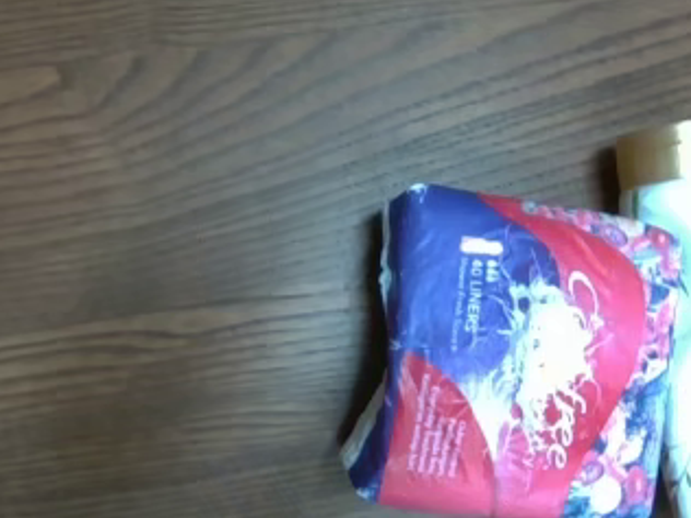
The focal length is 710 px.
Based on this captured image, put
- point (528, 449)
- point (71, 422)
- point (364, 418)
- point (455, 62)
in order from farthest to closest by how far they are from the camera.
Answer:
point (455, 62), point (71, 422), point (364, 418), point (528, 449)

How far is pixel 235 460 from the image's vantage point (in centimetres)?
32.6

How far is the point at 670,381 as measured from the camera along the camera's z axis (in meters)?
0.310

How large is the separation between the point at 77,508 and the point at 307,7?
0.261 metres

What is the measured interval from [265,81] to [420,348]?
0.506ft

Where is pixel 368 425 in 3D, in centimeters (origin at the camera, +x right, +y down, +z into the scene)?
(1.0, 7.0, 29.5)

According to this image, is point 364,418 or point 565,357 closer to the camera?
point 565,357

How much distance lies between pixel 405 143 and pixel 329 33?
6.5cm

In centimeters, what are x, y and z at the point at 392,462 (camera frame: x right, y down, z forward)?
(1.8, 8.0, 27.6)

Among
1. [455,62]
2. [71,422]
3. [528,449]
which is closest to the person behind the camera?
[528,449]

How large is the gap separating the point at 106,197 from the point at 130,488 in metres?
0.135

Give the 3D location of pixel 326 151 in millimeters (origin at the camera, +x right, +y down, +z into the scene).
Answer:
(-9, -51, 346)

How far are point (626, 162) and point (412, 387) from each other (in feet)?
0.492

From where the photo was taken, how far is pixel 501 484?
278 mm

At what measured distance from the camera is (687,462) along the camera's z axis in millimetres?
303

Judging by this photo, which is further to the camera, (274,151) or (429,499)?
(274,151)

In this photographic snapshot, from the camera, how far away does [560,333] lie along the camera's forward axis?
28.2 cm

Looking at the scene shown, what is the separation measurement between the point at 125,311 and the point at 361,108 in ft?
0.488

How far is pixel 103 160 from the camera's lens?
1.103 feet

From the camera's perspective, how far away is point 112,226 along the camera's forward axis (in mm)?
333

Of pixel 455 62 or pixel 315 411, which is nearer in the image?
pixel 315 411

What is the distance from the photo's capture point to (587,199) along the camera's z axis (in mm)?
354

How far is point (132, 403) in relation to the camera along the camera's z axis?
32.5 centimetres
